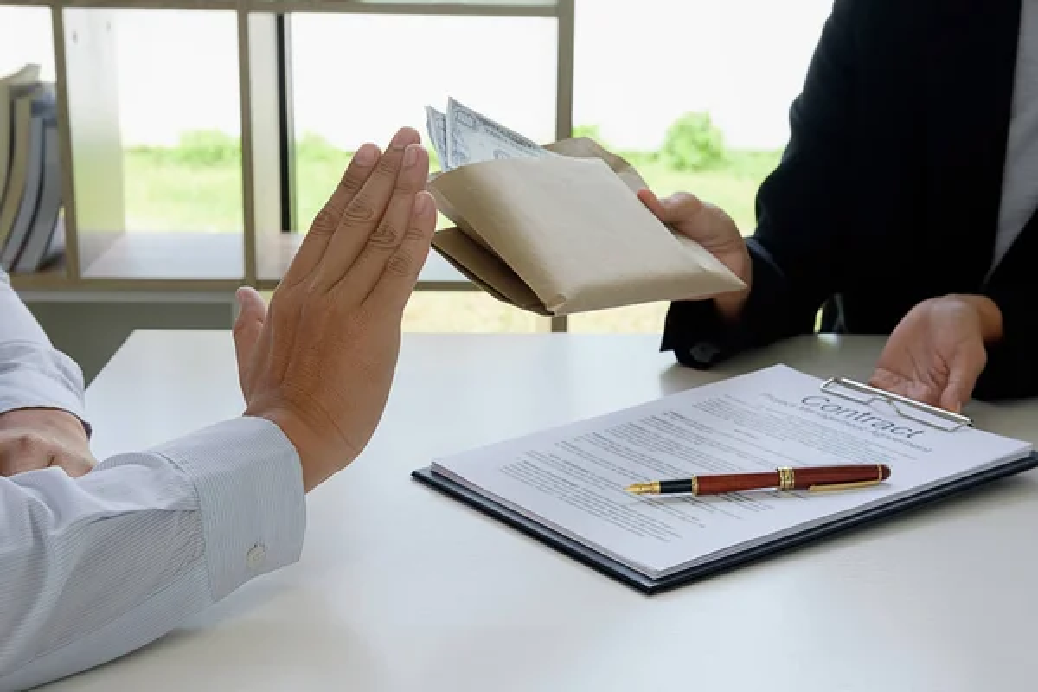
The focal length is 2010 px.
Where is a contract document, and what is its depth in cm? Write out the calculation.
Location: (722, 443)
Endpoints: (426, 480), (1028, 443)
Apparent span = √((1028 - 426)² + (480 - 443)²) = 603 px
Actual span ≈ 35.8 cm
Depth = focal length × actual span / apparent span = 2010 × 35.8 / 603 = 119.3 cm
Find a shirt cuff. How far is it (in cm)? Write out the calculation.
Location: (244, 497)
Endpoints: (229, 421), (260, 575)
Apparent span = √((260 - 229)² + (575 - 421)²) = 157 px
Actual span ≈ 8.2 cm
Depth = focal length × actual span / apparent span = 2010 × 8.2 / 157 = 105.0 cm
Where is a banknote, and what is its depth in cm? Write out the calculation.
Location: (474, 137)
Endpoints: (426, 127), (556, 154)
Apparent span = √((556 - 426)² + (154 - 127)²) = 133 px
Actual span ≈ 8.5 cm
Depth = focal length × actual span / apparent span = 2010 × 8.5 / 133 = 128.5 cm
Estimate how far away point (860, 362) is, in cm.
143.2
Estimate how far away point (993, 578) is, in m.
1.08
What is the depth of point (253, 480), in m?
1.04
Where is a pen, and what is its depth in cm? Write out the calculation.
Location: (772, 481)
Endpoints: (627, 488), (890, 474)
Apparent span = √((890 - 627)² + (488 - 474)²) = 263 px
Actual span ≈ 15.0 cm
Depth = focal length × actual span / apparent span = 2010 × 15.0 / 263 = 114.6 cm
